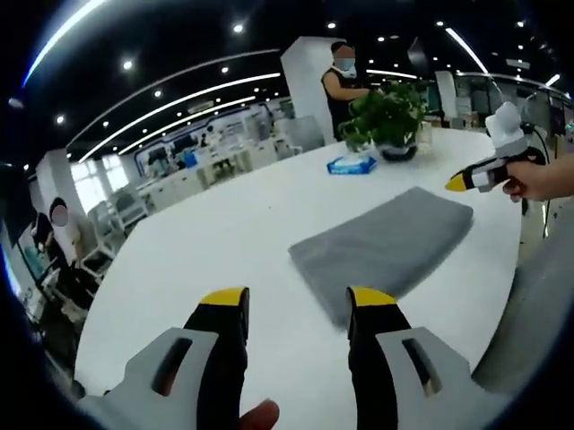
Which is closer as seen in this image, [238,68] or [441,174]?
[441,174]

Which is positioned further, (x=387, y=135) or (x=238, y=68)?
(x=238, y=68)

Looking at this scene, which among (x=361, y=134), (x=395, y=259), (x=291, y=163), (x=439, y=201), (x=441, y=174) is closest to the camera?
(x=395, y=259)

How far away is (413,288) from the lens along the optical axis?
20.7 cm

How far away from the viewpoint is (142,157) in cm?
404.8

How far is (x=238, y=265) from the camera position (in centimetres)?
35.4

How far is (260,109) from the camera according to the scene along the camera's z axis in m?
5.185

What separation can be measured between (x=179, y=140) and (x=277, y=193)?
5362mm

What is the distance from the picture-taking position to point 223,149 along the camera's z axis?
9.958 ft

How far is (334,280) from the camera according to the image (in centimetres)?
25.2

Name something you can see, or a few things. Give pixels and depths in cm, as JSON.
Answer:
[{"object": "white table", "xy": [224, 233], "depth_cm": 49.0}, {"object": "towel", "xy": [386, 245], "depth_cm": 28.6}, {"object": "blue wipes pack", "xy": [351, 164], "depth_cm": 64.9}, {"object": "person", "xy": [341, 85], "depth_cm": 135.1}, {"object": "potted plant", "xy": [387, 121], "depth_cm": 57.3}]

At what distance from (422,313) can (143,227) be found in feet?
3.607

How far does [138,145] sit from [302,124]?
498.5cm

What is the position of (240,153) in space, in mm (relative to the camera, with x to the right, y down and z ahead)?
(-848, -882, 2856)

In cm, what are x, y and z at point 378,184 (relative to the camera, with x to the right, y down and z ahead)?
(25.0, -7.5, 52.9)

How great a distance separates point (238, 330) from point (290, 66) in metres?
4.504

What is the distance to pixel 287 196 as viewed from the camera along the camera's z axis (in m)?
0.609

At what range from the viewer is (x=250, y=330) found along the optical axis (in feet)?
0.714
